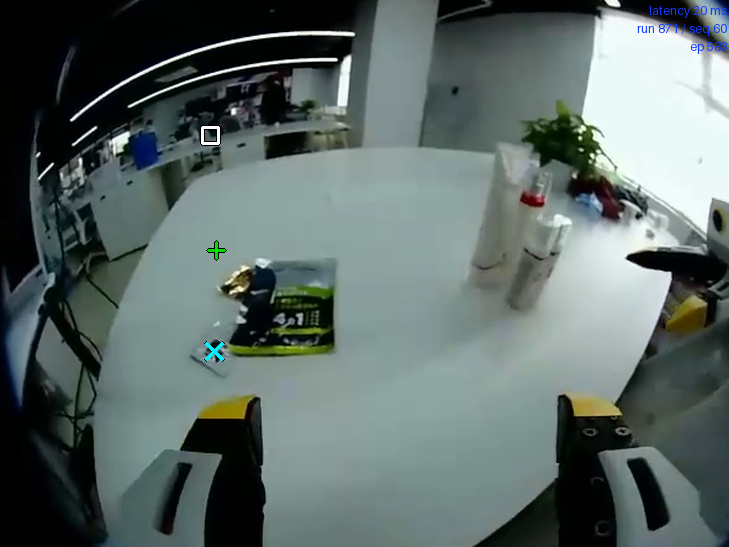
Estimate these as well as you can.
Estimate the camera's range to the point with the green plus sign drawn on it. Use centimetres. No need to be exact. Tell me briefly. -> Roughly 40 cm from the viewpoint.
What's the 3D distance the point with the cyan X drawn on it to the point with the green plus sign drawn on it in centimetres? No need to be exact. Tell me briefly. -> Approximately 22 cm.
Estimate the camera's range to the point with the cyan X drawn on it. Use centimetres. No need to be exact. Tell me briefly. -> It's about 24 cm away.
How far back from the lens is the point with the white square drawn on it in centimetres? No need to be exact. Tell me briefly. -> Its depth is about 300 cm.
